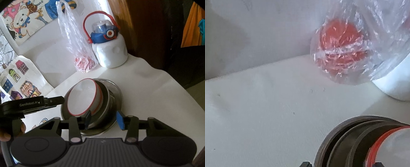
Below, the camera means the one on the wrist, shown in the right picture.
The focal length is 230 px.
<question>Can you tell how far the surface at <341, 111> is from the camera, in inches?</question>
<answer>~11.3 in.</answer>
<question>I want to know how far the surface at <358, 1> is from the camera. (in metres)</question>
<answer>~0.255 m.</answer>
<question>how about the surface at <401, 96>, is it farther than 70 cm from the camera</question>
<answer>No.</answer>
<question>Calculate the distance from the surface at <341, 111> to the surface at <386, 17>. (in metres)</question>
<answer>~0.126 m.</answer>
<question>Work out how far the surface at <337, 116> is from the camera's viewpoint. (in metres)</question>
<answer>~0.280 m.</answer>
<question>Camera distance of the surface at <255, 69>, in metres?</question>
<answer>~0.294 m.</answer>
